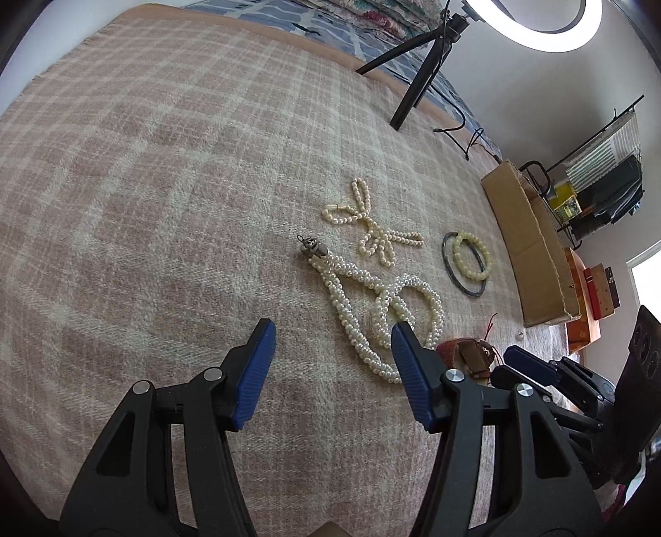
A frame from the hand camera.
Question: Determine whether the point at (329, 77) is located at a distance greater than 18 inches from the camera. Answer yes or no.
Answer: No

Question: Determine whether the point at (375, 250) or the point at (488, 407) is closer to the camera. Reply in plain English.
Answer: The point at (488, 407) is closer to the camera.

Question: Between the point at (255, 394) and the point at (507, 112), what's closest to the camera? Reply in plain English.
Answer: the point at (255, 394)

Question: What's the depth of the point at (514, 264) in this frame? Reply in plain English.
Answer: Approximately 11.4 inches.

Question: So how far is the point at (514, 264) from the point at (329, 77)? Reply in plain English.
Answer: It comes to 13.9 inches.

Question: Find the distance between the point at (495, 390) and the camera. Reply in plain English.
Answer: Depth: 2.7 inches.

Question: Give the 3D distance separating the point at (488, 407) and the point at (507, 112). Reply in plain English.
Answer: Roughly 82.4 inches.

Question: Can you estimate how far the point at (255, 394) is from the point at (375, 250)? Reply in plain English.
Answer: Estimated: 4.9 inches.

